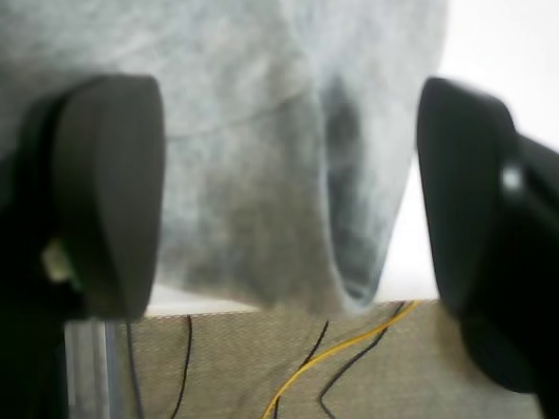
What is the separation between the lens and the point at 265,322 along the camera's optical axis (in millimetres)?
945

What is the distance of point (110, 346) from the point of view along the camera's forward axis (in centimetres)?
92.1

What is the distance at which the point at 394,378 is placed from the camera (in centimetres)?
96.2

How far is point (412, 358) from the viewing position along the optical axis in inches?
37.79

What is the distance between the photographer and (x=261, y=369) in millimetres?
952

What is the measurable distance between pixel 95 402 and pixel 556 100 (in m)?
0.90

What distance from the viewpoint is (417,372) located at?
96.3 centimetres

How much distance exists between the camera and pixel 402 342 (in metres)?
0.96

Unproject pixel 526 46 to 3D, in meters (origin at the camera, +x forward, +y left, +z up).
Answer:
(0.151, -0.067, 0.044)

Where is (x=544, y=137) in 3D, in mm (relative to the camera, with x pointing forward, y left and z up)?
(155, -73, 20)

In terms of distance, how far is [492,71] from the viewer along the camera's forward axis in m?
0.15

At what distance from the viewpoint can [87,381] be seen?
914 millimetres

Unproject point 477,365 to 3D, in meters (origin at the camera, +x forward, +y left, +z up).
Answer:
(0.963, -0.322, -0.251)
